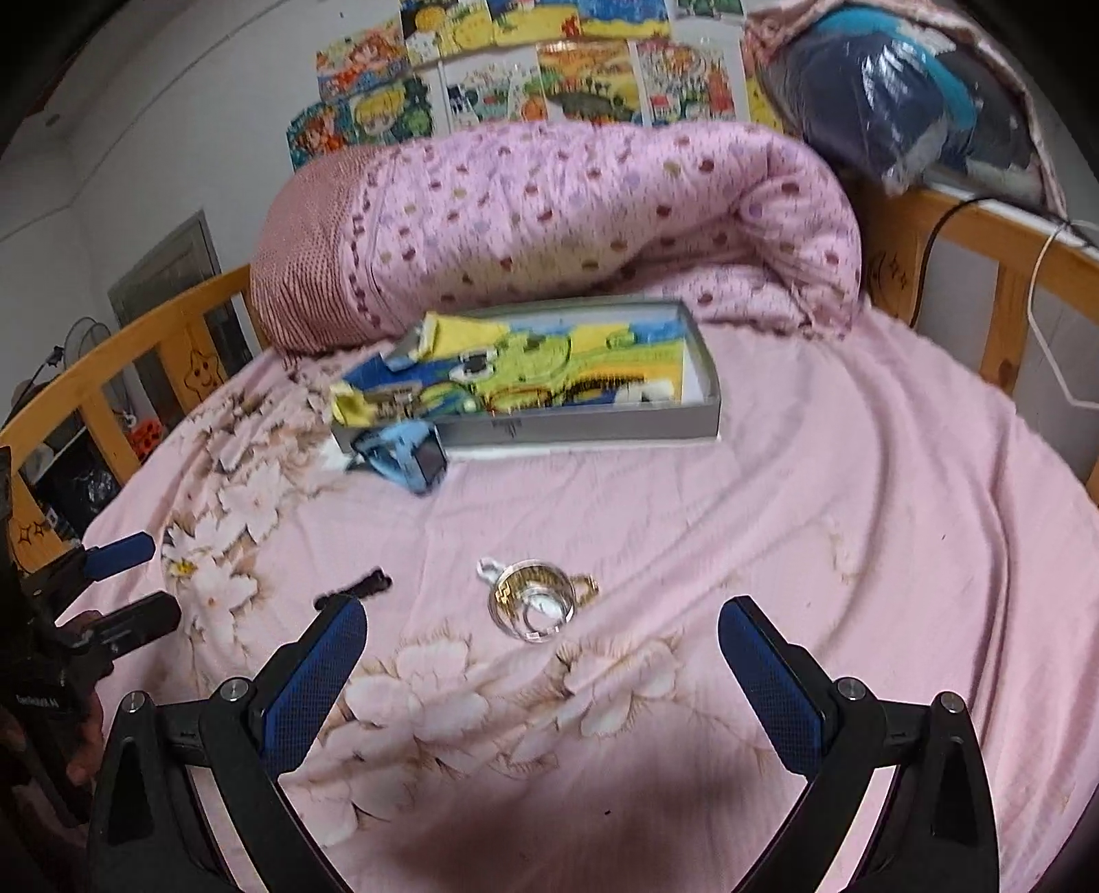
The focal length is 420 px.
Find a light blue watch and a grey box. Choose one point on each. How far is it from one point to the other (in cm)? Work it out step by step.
Light blue watch: pixel (406, 454), depth ≈ 29.4 cm
Grey box: pixel (688, 420), depth ≈ 29.6 cm
Gap across the image ≈ 20.7 cm
Depth gap = 29.6 - 29.4 = 0.2 cm
Total distance = √(gap across the image² + depth gap²) = √(20.7² + 0.2²) = 20.7 cm
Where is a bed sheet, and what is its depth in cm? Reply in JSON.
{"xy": [883, 500], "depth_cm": 20.2}
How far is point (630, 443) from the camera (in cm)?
31.5
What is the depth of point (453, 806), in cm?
13.7
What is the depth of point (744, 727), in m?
0.141
